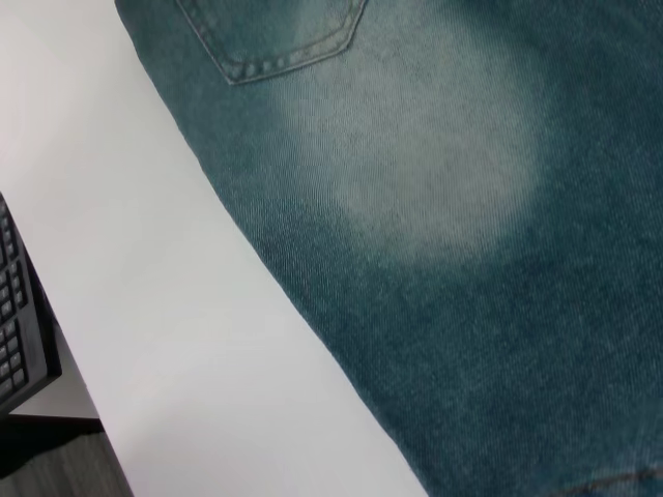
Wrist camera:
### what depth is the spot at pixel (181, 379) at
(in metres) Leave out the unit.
0.289

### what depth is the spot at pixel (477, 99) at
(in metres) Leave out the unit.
0.250

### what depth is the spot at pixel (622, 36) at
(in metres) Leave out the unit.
0.228

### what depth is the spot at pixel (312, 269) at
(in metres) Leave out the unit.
0.267

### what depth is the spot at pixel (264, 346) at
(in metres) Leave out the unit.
0.271

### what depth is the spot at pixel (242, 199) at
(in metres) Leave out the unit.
0.296

